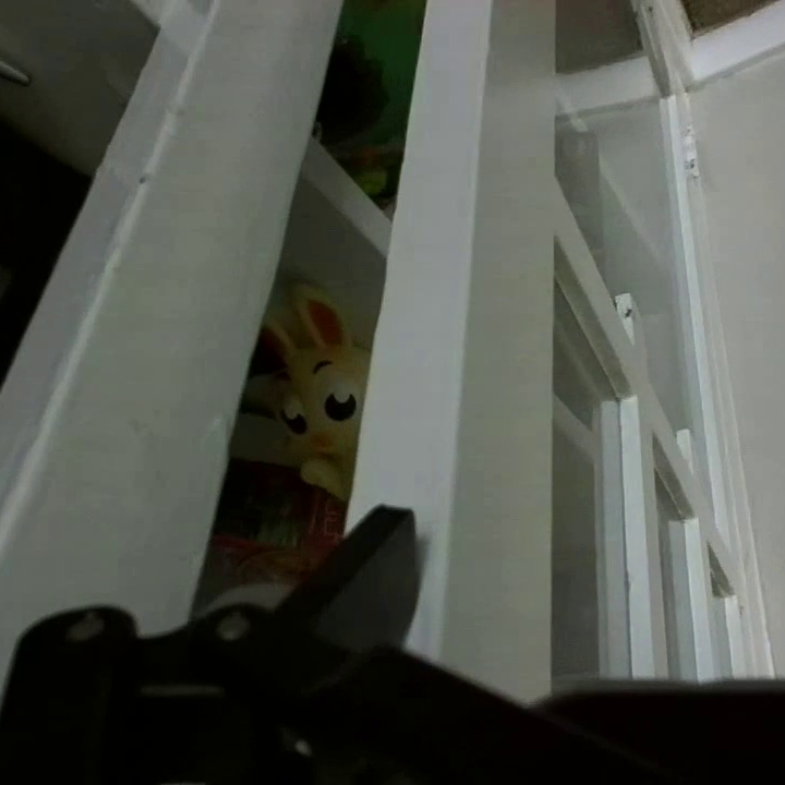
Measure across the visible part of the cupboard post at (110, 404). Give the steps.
Actual size ≈ 5.0 cm
Opposite edges: (13, 362), (226, 455)
Size in the image = sqrt((226 - 13)^2 + (455 - 362)^2) = 232 px
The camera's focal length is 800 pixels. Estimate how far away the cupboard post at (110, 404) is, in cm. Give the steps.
Distance = focal length * actual size / size in the image = 800 * 5.0 / 232 = 17.2 cm
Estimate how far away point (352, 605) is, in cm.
11.0
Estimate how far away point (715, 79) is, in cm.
89.6
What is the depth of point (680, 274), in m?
0.73
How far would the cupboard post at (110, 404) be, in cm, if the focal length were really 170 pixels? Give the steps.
Distance = focal length * actual size / size in the image = 170 * 5.0 / 232 = 3.7 cm
